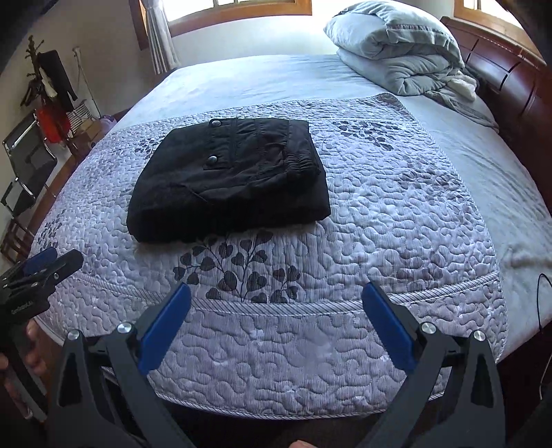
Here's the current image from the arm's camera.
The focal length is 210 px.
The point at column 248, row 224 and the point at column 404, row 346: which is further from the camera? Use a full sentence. Of the point at column 248, row 224 and the point at column 404, row 346, the one with the larger depth is the point at column 248, row 224.
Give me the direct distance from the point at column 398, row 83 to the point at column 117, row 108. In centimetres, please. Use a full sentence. The distance separating the point at column 398, row 83 and the point at column 117, row 108 is roughly 291.7 cm.
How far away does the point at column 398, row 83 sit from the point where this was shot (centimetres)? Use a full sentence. The distance from the camera to the point at column 398, row 83 is 61.3 cm.
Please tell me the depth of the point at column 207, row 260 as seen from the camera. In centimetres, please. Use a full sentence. From the viewpoint of this photo, the point at column 207, row 260 is 31.2 cm away.
